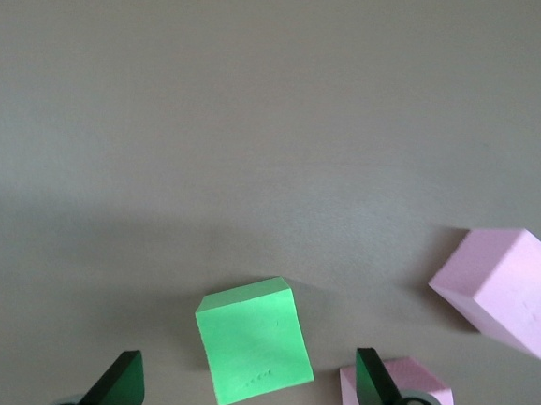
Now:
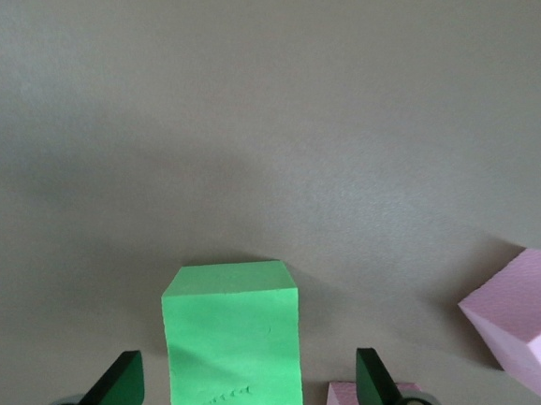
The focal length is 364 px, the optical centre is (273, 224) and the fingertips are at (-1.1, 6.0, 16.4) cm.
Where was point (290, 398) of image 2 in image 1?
[303, 373]
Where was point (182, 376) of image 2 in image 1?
[219, 370]
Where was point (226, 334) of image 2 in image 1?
[246, 332]
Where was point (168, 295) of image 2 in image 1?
[199, 311]
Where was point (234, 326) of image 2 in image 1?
[250, 326]
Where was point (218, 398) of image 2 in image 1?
[249, 383]
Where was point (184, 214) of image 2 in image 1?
[200, 255]
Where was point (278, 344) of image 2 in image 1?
[285, 333]
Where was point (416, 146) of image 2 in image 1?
[365, 169]
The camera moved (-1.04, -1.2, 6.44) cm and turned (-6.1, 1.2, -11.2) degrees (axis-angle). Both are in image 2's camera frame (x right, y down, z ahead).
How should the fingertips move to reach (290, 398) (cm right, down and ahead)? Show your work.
In image 1: (303, 373)
Lens distortion: small
With the camera's turn undone = (303, 373) rotated by (6.1, -1.2, 11.2) degrees = (270, 332)
Shift in y = 332 - 398 = -66 px
Pixels from centre = 332 - 224 = 108 px
Depth = (focal length × move down - pixels from centre × move ahead) / shift = (364 × (-1.2) - 108 × 6.44) / (-66) = (-436.8 - 695.52) / (-66) = -1132.32 / (-66) = 17.2 cm
Right of the camera = (x - centre x) × depth / focal length = (290 - 273) × 17.2 / 364 = 0.8 cm
Down from the camera = (y - centre y) × depth / focal length = (398 - 224) × 17.2 / 364 = 8.2 cm
From the fingertips = (right, down, depth) - fingertips = (0.8, 8.2, 17.2) - (-1.1, 6.0, 16.4) = (1.9, 2.2, 0.8) cm
Between the fingers? no
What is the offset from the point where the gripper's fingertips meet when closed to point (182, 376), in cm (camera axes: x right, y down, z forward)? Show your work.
In image 1: (219, 370)
Lens distortion: small
With the camera's turn undone = (219, 370) rotated by (6.1, -1.2, 11.2) degrees = (190, 314)
Shift in y = 314 - 376 = -62 px
Pixels from centre = 314 - 224 = 90 px
Depth = (focal length × move down - pixels from centre × move ahead) / shift = (364 × (-1.2) - 90 × 6.44) / (-62) = (-436.8 - 579.6) / (-62) = -1016.4 / (-62) = 16.4 cm
Right of the camera = (x - centre x) × depth / focal length = (182 - 273) × 16.4 / 364 = -4.1 cm
Down from the camera = (y - centre y) × depth / focal length = (376 - 224) × 16.4 / 364 = 6.8 cm
From the fingertips = (right, down, depth) - fingertips = (-4.1, 6.8, 16.4) - (-1.1, 6.0, 16.4) = (-3.0, 0.8, 0.0) cm
Between the fingers? maybe
